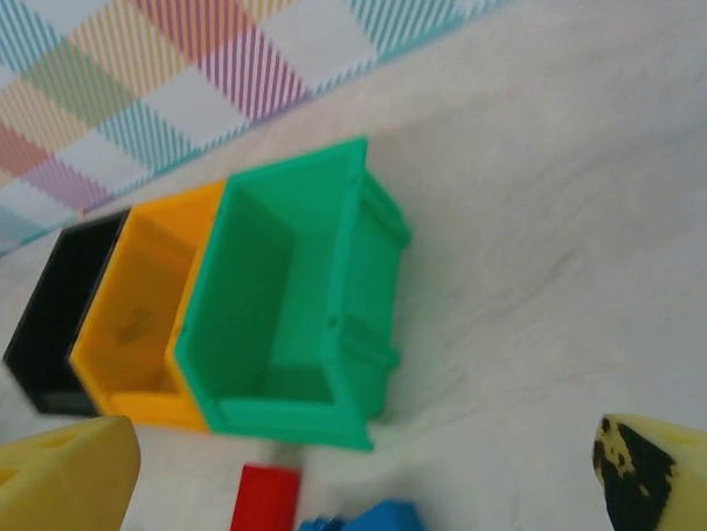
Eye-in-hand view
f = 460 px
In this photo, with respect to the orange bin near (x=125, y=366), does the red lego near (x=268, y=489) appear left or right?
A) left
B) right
B) right

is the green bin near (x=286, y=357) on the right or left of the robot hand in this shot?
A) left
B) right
A) left

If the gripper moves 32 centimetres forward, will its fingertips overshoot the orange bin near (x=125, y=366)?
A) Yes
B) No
A) Yes

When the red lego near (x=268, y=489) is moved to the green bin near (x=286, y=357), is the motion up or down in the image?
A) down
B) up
B) up

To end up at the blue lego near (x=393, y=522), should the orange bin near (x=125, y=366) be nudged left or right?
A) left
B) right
B) right

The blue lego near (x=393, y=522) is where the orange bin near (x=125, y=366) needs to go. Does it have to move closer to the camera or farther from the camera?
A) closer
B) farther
A) closer

